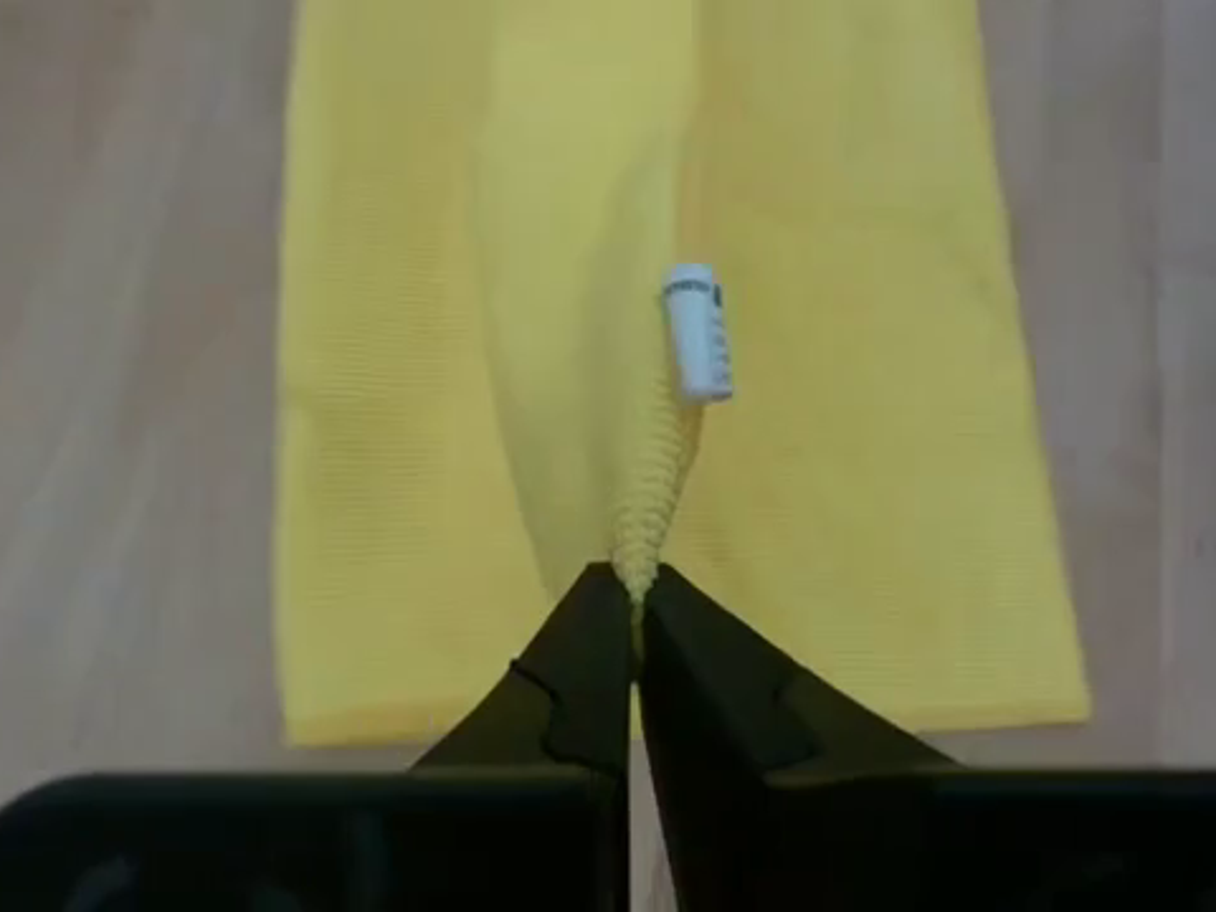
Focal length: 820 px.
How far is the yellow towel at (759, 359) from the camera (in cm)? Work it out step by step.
Real size ≈ 21.9 cm
Edge pixels: (279, 373), (1023, 352)
Apparent size = √((1023 − 279)² + (373 − 352)²) = 744 px
Distance = focal length × real size ÷ apparent size = 820 × 21.9 ÷ 744 = 24.1 cm
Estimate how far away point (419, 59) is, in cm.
24.0
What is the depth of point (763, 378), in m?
0.23
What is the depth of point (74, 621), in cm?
19.1
